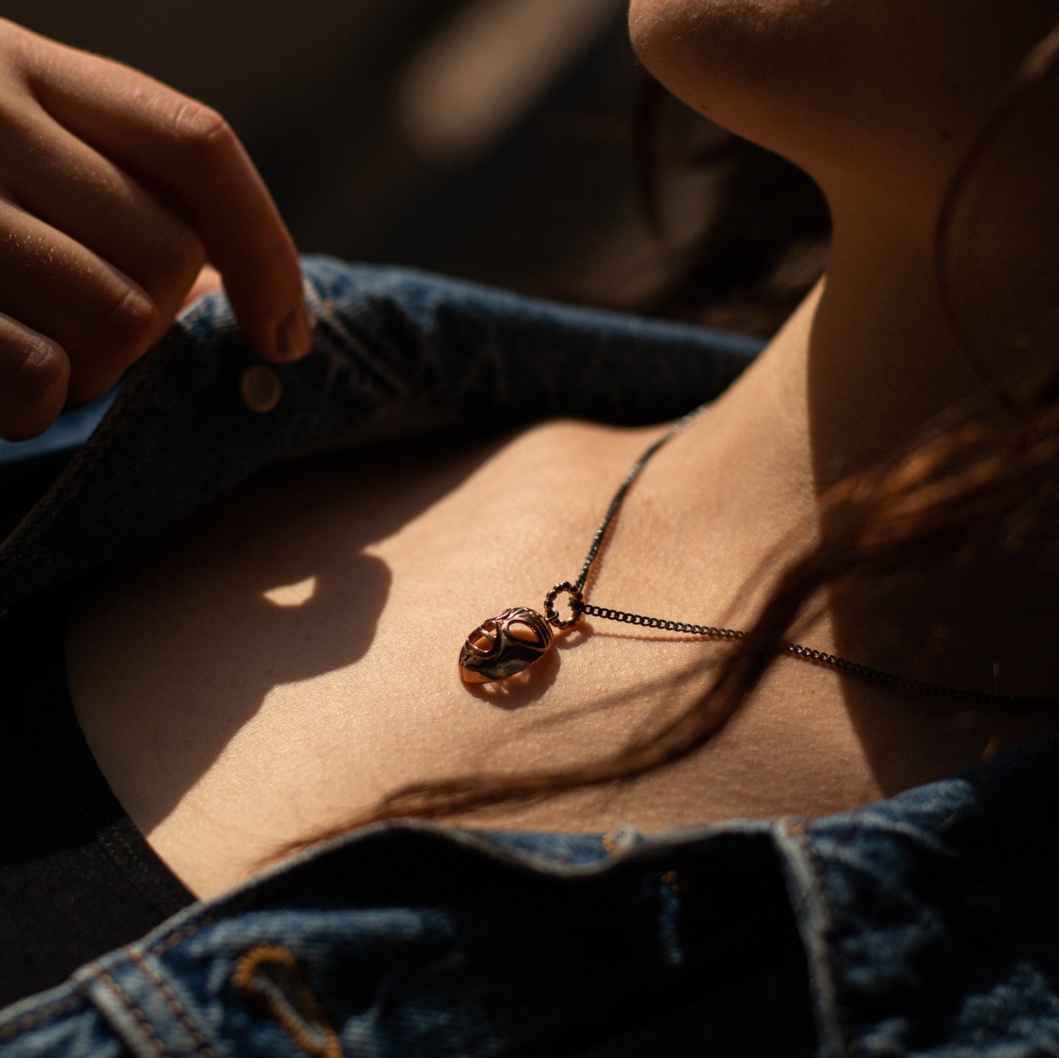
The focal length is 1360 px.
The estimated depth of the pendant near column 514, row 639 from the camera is 234 mm.
